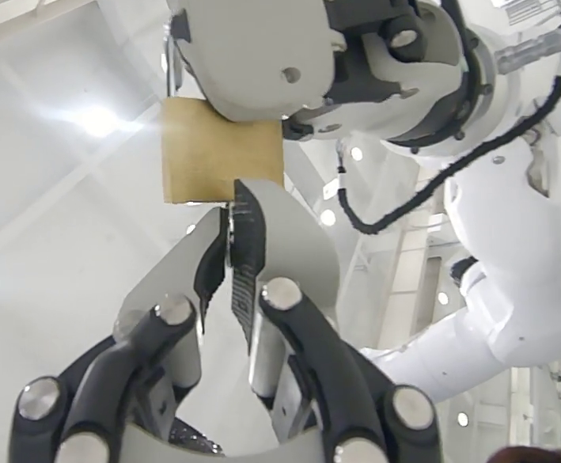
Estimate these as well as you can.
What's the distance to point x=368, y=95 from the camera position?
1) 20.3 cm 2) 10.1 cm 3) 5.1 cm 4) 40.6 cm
1)
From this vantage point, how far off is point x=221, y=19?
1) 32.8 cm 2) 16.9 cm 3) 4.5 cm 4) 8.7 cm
2)
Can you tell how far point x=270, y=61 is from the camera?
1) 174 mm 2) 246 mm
1)
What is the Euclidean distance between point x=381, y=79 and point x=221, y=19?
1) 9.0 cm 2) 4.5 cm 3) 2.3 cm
1)
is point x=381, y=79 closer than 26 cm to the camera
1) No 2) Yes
2)
